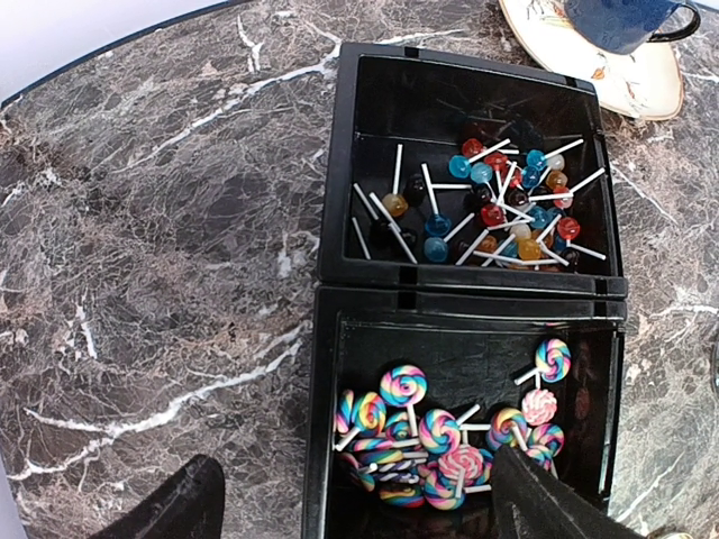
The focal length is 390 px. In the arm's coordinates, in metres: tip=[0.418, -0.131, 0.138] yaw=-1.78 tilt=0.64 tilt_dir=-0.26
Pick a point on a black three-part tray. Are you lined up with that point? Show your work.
Black three-part tray: pixel (418, 107)
Spot straight below the gripper: (352, 417)
Offset right in the image: about 0.041 m
Offset up in the image: about 0.168 m
Image right, in the arm's axes = (cos(yaw), sin(yaw)) = (cos(-1.78), sin(-1.78)) = (-0.208, -0.978)
Image up, in the arm's axes = (-sin(yaw), cos(yaw)) = (0.978, -0.208)
Move = offset right * image right + offset up * image up = 0.041 * (-0.208, -0.978) + 0.168 * (0.978, -0.208) = (0.156, -0.075) m
Goal = tip + move = (0.418, -0.131) + (0.156, -0.075) = (0.574, -0.206) m
Distance to move = sqrt(0.156^2 + (-0.075)^2) = 0.173 m
Lined up (within 0.02 m)? 0.173 >= 0.02, so no
